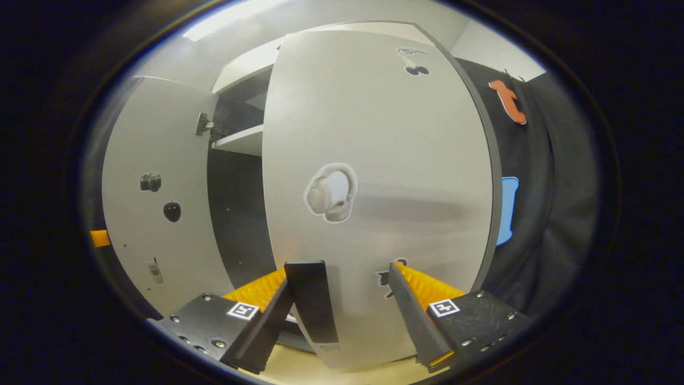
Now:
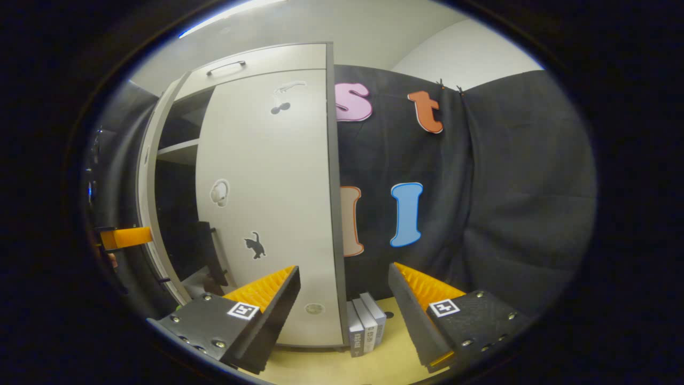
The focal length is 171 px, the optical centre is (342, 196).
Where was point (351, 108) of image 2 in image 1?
hidden
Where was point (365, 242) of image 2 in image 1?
hidden
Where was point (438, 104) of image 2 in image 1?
[515, 94]
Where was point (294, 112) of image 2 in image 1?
[434, 78]
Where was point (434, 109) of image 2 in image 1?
[513, 99]
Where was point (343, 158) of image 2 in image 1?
hidden
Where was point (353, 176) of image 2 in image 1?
hidden
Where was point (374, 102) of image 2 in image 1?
hidden
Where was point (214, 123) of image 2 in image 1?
[315, 86]
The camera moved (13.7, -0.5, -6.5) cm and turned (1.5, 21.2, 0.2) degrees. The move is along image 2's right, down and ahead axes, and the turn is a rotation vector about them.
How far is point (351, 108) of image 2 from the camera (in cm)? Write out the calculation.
Same point in image 1: hidden, so can't triangulate
Depth by eye ≈ 57.9 cm
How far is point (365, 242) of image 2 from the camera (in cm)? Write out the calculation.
Same point in image 1: hidden, so can't triangulate
Depth by eye ≈ 64.6 cm
